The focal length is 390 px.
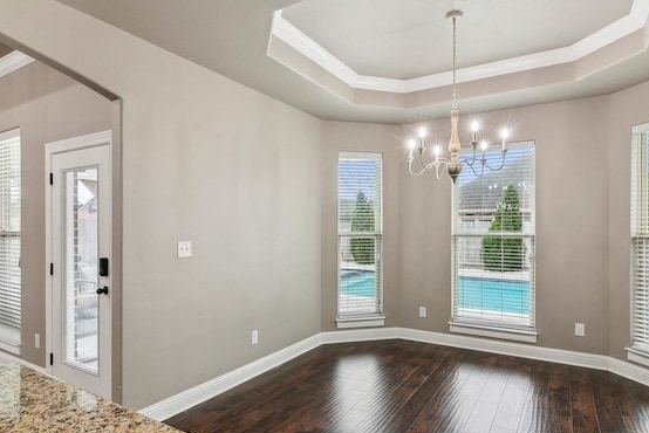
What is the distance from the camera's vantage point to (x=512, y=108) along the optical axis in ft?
13.7

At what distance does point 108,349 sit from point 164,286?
629 mm

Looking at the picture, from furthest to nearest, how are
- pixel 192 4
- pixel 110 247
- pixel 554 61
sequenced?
pixel 554 61 → pixel 110 247 → pixel 192 4

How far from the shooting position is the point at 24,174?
3.73 meters

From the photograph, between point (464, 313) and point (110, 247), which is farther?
point (464, 313)

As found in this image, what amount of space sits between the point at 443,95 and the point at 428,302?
7.89ft

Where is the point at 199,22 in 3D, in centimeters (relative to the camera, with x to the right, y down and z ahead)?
(-80, -125, 254)

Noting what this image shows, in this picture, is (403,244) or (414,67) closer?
(414,67)

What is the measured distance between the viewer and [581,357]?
3.77 meters

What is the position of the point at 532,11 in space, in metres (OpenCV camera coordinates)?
(1.52, -1.50, 2.78)

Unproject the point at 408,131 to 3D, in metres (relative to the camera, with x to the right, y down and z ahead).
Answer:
(1.04, -1.05, 4.76)

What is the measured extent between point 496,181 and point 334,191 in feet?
6.10

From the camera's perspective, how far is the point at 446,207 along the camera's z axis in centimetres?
454

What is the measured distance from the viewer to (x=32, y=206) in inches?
143

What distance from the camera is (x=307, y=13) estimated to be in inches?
114

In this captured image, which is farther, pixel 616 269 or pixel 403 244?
pixel 403 244

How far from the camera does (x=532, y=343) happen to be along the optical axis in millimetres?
4034

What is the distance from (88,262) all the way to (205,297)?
3.20ft

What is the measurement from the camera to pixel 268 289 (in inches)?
152

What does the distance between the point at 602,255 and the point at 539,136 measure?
137 cm

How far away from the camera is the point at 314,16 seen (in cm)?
295

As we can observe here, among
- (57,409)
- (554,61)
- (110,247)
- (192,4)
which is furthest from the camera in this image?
(554,61)

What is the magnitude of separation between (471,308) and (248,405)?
8.92 feet
